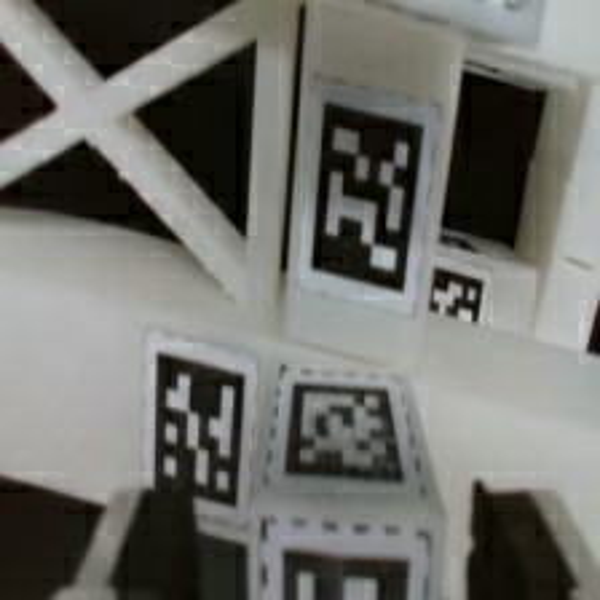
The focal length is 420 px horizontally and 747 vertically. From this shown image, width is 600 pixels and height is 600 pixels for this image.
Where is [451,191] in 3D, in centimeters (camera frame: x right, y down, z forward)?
(6.4, -2.5, 18.5)

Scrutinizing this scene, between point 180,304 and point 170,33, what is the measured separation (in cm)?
10.7

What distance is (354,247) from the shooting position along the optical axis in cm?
8.9

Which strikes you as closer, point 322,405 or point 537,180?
point 322,405

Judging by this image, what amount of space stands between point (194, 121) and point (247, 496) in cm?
11.4

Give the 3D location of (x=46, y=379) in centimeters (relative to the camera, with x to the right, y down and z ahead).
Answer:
(-5.9, 1.1, 9.7)

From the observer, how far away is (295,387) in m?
0.088

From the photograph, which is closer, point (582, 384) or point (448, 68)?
point (448, 68)

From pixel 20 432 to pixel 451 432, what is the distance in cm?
10.0

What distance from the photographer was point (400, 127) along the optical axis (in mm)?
84

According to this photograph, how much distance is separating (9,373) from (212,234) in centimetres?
5.0

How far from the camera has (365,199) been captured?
3.42 inches

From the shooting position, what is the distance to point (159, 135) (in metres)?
0.186

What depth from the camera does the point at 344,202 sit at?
87 millimetres

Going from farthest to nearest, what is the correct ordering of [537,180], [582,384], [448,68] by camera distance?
[537,180]
[582,384]
[448,68]

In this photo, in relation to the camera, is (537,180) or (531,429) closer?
(531,429)

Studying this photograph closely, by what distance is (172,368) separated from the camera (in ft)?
0.313

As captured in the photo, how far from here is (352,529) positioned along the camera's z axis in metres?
0.065

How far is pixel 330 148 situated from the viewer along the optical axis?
85 mm

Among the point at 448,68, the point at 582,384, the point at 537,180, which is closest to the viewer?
the point at 448,68

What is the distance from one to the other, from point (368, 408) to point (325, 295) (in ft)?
0.055

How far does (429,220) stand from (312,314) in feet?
0.088

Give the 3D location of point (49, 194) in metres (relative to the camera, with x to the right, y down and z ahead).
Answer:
(-0.116, -0.026, 0.193)
